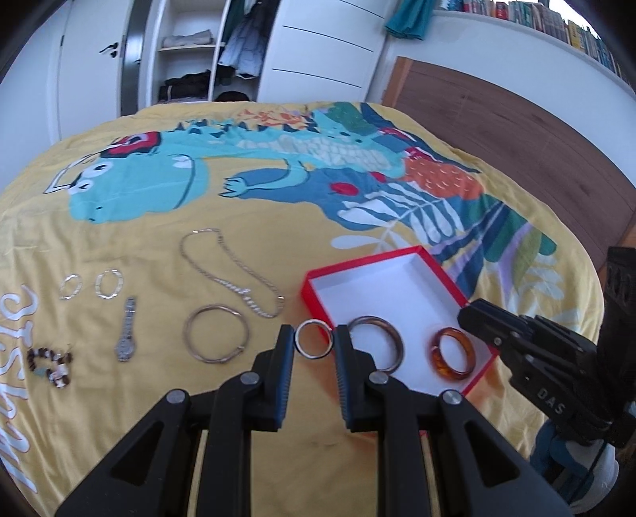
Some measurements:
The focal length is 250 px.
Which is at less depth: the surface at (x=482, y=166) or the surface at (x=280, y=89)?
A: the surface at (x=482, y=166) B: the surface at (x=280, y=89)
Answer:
A
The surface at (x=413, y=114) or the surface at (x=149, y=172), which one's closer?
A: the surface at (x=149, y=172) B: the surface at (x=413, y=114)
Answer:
A
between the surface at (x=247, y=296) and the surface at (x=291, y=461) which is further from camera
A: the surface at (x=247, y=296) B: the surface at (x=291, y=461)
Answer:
A
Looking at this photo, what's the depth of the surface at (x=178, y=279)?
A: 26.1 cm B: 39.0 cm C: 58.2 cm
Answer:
A
